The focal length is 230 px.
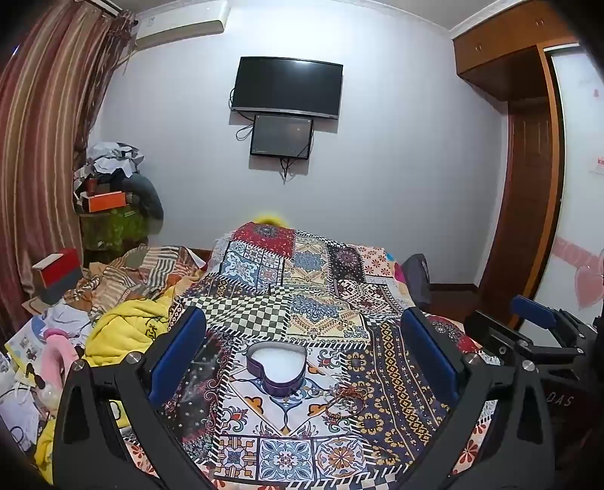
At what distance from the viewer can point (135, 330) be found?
407 mm

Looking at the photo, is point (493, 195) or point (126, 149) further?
point (493, 195)

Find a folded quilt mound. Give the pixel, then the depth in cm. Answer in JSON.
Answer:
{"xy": [302, 260], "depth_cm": 88.5}

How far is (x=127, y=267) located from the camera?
891mm

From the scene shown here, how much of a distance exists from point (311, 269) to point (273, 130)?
1.032 metres

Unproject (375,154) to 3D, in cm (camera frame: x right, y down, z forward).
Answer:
(52.3, -64.3, 154.0)

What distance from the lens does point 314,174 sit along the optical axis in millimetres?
1578

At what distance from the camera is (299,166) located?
1.555 metres

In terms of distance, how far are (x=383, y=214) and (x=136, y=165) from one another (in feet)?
6.276

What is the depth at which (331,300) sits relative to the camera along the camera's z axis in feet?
2.018

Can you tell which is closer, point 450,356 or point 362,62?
point 450,356

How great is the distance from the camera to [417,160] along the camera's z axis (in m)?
1.559

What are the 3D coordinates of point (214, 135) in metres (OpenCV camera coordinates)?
(-0.627, -0.771, 1.446)

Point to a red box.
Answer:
(57, 271)

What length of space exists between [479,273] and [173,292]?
8.469 feet

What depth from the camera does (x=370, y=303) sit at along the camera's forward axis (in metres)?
0.727

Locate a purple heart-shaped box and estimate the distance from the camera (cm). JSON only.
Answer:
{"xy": [276, 366], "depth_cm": 33.1}

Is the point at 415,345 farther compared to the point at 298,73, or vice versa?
the point at 298,73

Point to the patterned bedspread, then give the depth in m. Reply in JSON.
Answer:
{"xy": [302, 302], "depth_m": 0.528}

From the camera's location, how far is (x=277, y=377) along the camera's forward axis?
309 millimetres

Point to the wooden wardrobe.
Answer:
(529, 189)

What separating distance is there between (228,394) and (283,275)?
1.729 feet
